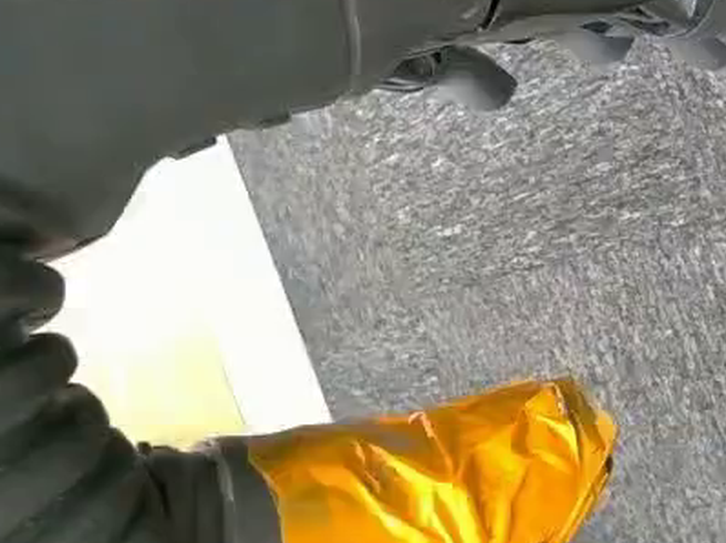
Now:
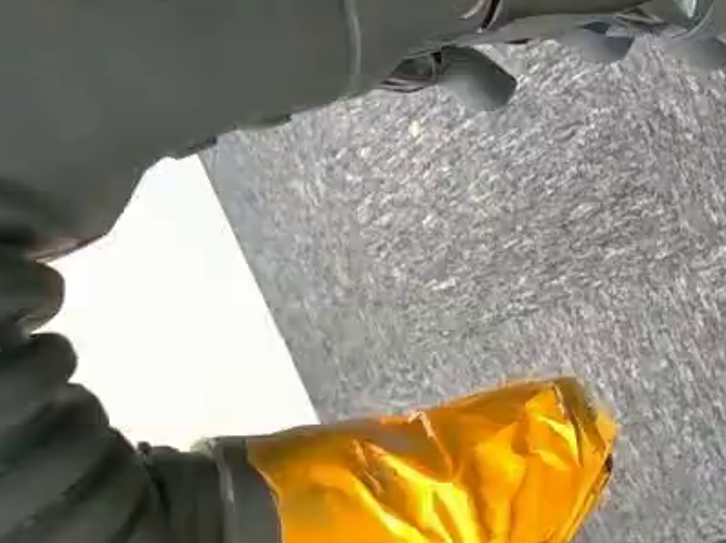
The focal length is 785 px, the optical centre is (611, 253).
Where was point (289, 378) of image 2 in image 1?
[279, 308]
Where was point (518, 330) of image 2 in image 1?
[521, 285]
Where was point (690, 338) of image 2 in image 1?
[699, 309]
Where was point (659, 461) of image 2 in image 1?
[653, 430]
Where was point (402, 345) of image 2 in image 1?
[399, 288]
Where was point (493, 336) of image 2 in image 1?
[494, 288]
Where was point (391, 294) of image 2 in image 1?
[392, 236]
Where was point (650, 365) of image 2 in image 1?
[654, 332]
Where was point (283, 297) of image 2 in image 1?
[280, 228]
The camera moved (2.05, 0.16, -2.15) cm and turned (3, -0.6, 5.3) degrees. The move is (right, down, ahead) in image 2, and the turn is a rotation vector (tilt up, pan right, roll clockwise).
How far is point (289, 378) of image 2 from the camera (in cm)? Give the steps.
Match in image 1: (279, 308)
Lens distortion: small
Without the rotation = (279, 308) rotated by (-3, 0.6, -5.3) degrees = (295, 379)
Parallax in x = 295 - 289 = 6 px, too small to triangulate
Depth by eye ≈ 128.3 cm
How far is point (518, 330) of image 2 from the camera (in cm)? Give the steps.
Match in image 1: (521, 285)
Lens distortion: small
Without the rotation = (521, 285) rotated by (-3, 0.6, -5.3) degrees = (534, 334)
Parallax in x = 534 - 518 = 16 px
Pixels from centre = 534 - 611 = -77 px
Depth = (focal length × move right - pixels from centre × move ahead) / parallax = (785 × 2.05 - (-77) × (-2.15)) / 16 = (1609.25 - 165.55) / 16 = 1443.7 / 16 = 90.2 cm
